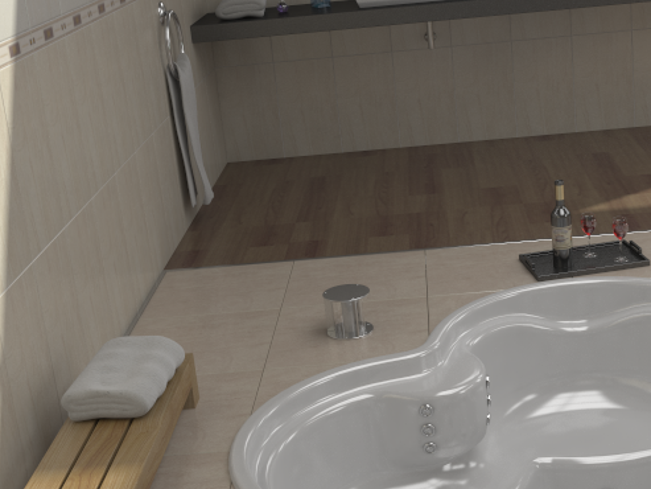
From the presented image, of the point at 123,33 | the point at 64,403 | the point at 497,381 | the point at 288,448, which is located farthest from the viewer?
the point at 123,33

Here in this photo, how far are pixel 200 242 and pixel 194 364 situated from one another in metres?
1.27

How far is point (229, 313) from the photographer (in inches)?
158

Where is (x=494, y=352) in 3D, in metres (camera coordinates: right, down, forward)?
(0.55, 0.35, 3.78)

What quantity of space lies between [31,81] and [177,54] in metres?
1.95

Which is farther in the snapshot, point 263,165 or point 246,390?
point 263,165

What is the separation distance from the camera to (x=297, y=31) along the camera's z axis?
5401 millimetres

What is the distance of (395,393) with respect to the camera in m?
3.39

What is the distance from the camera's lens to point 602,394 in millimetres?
3895

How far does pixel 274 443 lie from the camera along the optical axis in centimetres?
318

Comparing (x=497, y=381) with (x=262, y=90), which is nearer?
(x=497, y=381)

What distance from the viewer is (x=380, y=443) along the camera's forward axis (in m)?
3.45

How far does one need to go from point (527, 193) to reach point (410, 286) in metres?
1.15

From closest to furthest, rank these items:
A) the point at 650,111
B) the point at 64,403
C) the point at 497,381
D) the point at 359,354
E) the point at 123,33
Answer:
1. the point at 64,403
2. the point at 359,354
3. the point at 497,381
4. the point at 123,33
5. the point at 650,111

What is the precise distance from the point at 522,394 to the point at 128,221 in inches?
57.8

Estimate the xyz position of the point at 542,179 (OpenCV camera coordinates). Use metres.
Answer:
(0.97, -0.29, 5.19)

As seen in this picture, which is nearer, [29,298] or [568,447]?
[29,298]

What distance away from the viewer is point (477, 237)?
450 cm

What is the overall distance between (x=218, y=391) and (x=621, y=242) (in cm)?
154

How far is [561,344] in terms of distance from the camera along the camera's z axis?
3.89m

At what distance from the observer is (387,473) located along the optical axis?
348cm

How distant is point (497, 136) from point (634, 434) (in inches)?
101

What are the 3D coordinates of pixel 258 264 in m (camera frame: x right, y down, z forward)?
(-0.25, 0.08, 4.48)
